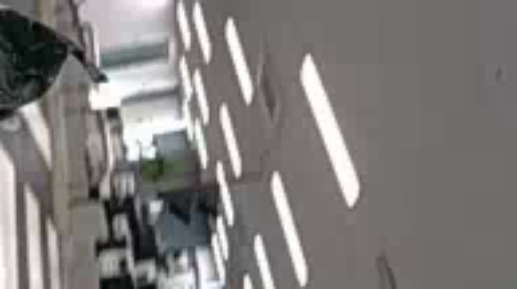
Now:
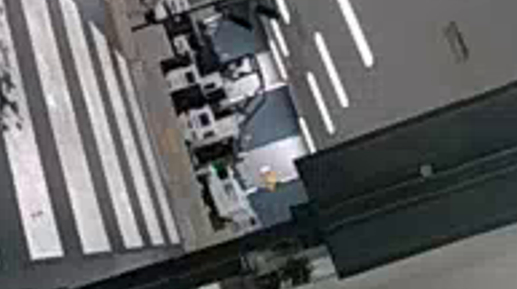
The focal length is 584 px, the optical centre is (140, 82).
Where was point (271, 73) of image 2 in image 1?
[209, 270]
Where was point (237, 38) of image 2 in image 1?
[179, 229]
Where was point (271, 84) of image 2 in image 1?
[207, 282]
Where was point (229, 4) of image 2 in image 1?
[173, 197]
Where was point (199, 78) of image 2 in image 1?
[132, 266]
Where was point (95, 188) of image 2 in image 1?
out of view
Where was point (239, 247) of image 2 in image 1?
out of view
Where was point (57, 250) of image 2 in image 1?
out of view
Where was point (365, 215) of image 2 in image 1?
out of view
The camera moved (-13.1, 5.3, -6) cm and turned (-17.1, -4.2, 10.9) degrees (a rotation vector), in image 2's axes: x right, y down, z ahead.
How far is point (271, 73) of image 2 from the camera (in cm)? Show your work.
In image 1: (209, 270)
Lens distortion: small
Without the rotation = (209, 270) rotated by (17.1, 4.2, -10.9) degrees = (266, 72)
Shift in x = 266 − 271 = -5 px, too small to triangulate
Depth ≈ 987.4 cm
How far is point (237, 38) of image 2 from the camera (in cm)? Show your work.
In image 1: (179, 229)
Lens distortion: small
Without the rotation = (179, 229) rotated by (17.1, 4.2, -10.9) degrees = (231, 39)
Shift in x = 231 − 237 = -6 px, too small to triangulate
Depth ≈ 923.3 cm
